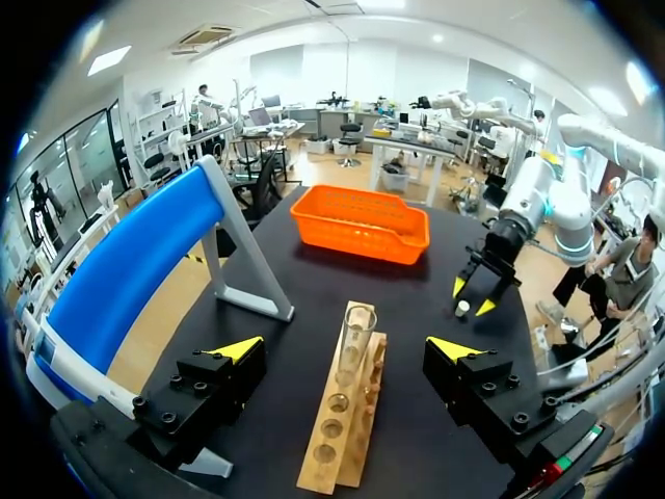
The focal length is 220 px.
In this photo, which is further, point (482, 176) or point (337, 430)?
point (482, 176)

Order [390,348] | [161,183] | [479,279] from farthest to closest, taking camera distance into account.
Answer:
[161,183]
[479,279]
[390,348]

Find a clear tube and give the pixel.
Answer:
[355, 337]

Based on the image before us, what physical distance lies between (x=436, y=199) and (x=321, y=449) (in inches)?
106.58

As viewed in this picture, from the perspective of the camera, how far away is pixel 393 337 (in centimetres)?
34.3

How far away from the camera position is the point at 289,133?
164.1 cm

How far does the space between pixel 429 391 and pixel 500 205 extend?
211.2cm

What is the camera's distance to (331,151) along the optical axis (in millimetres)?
3488

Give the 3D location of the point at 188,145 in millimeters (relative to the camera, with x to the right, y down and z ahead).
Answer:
(-1921, -1438, 1967)

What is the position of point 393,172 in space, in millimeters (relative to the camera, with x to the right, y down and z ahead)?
(582, -1020, 2362)

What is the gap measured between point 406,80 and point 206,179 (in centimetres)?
506.3

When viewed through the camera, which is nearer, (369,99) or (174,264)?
(174,264)

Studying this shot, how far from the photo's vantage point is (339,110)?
3.242m

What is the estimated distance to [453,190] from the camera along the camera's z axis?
2.449 meters

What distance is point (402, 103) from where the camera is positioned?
12.124 ft

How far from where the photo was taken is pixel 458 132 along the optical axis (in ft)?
11.175

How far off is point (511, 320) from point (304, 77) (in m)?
5.823

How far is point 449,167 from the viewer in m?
3.450
